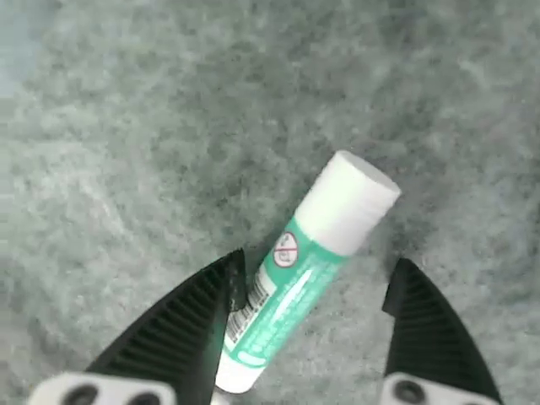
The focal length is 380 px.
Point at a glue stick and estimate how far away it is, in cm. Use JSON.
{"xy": [351, 194], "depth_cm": 10.2}
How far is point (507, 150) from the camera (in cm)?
10.6
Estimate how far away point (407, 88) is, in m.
0.103
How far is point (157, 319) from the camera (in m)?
0.098
